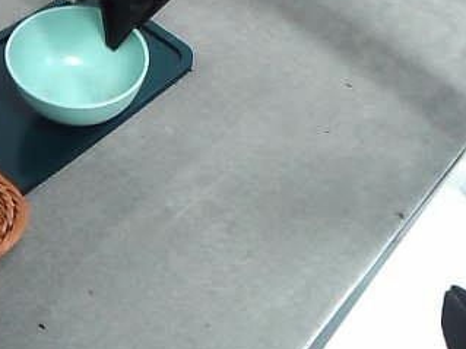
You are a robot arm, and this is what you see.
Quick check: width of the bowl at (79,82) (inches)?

About 4.8 inches across.

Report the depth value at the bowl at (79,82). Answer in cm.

Estimated at 63.2 centimetres.

